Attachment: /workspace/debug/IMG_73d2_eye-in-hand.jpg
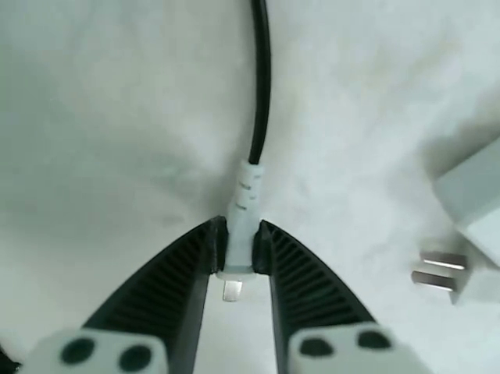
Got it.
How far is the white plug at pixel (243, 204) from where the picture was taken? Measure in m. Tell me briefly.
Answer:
It's roughly 0.113 m from the lens.
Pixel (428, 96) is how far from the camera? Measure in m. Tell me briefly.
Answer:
Close to 0.094 m.
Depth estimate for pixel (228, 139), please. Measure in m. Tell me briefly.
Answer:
That's 0.103 m.
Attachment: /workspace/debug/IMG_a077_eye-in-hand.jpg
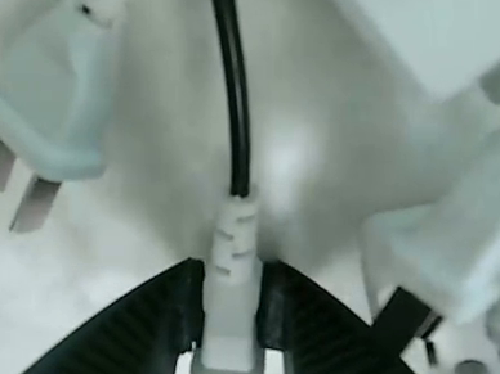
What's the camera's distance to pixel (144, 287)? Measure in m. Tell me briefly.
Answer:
It's about 0.114 m away.
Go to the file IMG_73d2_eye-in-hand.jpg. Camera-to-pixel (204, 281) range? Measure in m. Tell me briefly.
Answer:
It's roughly 0.108 m from the lens.
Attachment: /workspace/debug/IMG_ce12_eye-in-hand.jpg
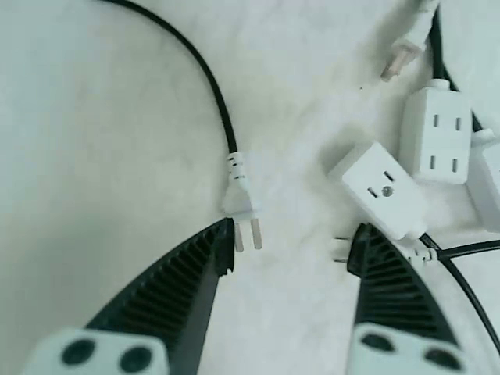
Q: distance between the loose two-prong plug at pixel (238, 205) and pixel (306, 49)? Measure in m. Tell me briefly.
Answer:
It comes to 0.094 m.
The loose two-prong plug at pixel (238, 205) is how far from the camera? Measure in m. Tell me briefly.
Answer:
Approximately 0.194 m.
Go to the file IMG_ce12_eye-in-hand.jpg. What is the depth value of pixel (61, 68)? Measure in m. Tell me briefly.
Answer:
0.190 m or so.
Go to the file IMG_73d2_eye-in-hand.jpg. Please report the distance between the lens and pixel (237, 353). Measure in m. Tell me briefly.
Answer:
The camera is 0.181 m from pixel (237, 353).
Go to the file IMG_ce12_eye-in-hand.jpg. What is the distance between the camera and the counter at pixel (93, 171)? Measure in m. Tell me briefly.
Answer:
Roughly 0.190 m from the viewpoint.
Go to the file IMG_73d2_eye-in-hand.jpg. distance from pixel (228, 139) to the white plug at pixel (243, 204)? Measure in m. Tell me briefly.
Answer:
That's roughly 0.022 m.
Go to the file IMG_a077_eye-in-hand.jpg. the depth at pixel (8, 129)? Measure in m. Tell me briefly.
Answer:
About 0.089 m from the camera.
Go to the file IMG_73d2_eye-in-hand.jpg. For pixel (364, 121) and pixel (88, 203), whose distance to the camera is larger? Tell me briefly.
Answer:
That would be pixel (88, 203).
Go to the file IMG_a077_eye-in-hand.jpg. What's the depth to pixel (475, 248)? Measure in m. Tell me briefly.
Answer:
I'd estimate 0.071 m.
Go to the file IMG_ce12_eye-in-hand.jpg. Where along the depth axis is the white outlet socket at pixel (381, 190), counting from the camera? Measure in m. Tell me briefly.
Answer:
About 0.178 m from the camera.
